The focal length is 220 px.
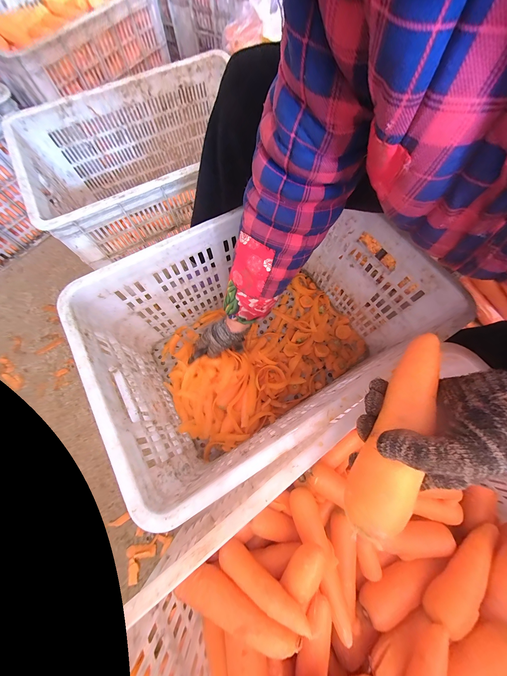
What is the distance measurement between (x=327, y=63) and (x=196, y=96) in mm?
671

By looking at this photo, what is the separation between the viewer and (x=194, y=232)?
14.45 inches

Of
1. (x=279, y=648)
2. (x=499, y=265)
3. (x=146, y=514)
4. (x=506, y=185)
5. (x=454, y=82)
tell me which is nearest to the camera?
(x=454, y=82)

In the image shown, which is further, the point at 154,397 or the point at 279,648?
the point at 154,397

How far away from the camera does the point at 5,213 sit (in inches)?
23.49

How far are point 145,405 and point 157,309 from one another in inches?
7.85

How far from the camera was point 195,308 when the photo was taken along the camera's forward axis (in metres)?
0.550

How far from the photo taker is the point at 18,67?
0.521 metres

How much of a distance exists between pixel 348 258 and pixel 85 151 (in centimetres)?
71.1

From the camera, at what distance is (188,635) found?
0.302 meters

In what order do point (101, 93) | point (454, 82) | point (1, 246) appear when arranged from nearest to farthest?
point (454, 82) < point (101, 93) < point (1, 246)

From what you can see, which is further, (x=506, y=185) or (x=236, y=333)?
(x=236, y=333)

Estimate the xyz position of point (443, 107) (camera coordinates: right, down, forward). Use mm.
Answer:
(102, -124, 119)

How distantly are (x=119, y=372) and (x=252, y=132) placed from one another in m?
0.407

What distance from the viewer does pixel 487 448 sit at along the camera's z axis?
142mm

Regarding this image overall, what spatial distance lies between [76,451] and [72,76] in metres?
0.975

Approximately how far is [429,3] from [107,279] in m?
0.396

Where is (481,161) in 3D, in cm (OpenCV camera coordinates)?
(14.9, -11.5, 14.4)

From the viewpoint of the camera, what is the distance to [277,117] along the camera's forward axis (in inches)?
7.30

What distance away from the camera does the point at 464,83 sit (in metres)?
0.110

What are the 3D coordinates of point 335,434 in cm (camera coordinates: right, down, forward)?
(9.4, 11.0, 25.1)

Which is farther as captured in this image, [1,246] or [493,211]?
[1,246]

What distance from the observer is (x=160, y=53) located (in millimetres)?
746
